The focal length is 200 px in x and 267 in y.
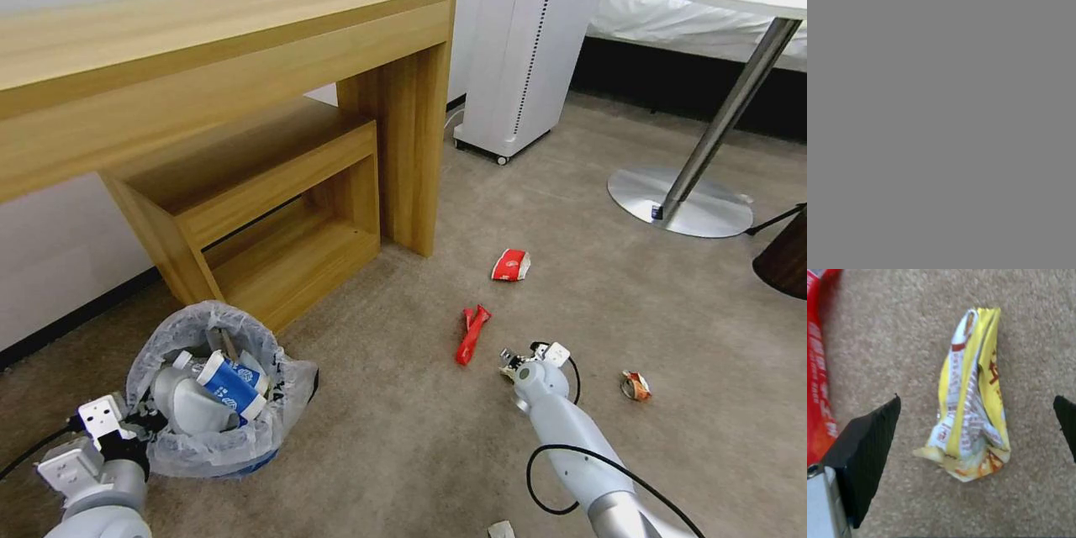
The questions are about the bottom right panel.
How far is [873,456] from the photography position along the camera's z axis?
0.325ft

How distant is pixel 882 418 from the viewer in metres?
0.110

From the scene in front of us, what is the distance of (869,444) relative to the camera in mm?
94

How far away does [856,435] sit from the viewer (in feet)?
0.301

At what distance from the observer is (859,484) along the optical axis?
8.5 cm

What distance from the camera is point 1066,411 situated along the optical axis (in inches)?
4.33

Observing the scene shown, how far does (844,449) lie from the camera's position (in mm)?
85
